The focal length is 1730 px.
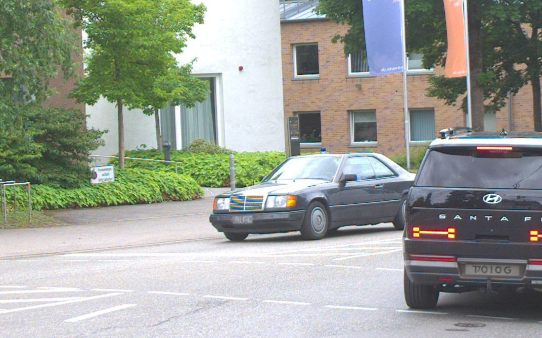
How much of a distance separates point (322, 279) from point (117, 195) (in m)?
17.8

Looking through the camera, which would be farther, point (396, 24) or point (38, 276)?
point (396, 24)

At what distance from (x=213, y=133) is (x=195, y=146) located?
38.3 inches

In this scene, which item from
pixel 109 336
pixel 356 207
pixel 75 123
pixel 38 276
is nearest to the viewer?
pixel 109 336

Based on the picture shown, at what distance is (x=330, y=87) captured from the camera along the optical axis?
76.5 meters

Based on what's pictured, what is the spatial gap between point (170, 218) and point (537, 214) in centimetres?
1967

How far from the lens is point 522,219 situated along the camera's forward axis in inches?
593

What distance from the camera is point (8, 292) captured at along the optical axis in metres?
18.4

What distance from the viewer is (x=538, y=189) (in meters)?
15.2

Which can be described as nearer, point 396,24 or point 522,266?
point 522,266

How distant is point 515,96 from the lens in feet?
191

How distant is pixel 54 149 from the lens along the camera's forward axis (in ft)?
119

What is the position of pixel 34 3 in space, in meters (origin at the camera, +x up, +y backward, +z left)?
(2.82, -29.51, 4.05)

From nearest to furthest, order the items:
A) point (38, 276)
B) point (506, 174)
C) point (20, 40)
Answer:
1. point (506, 174)
2. point (38, 276)
3. point (20, 40)

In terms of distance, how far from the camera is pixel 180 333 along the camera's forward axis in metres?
14.8

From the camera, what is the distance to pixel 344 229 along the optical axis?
27037mm

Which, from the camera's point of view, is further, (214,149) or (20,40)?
(214,149)

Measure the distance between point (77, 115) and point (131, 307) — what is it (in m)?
20.7

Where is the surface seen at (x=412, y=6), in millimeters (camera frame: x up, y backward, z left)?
(4369, -47107, -3824)

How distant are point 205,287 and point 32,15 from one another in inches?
475

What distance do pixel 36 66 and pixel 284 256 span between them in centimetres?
1000

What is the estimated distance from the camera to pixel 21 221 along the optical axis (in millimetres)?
31915

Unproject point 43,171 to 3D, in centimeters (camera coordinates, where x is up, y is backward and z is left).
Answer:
(-5, -3562, 470)
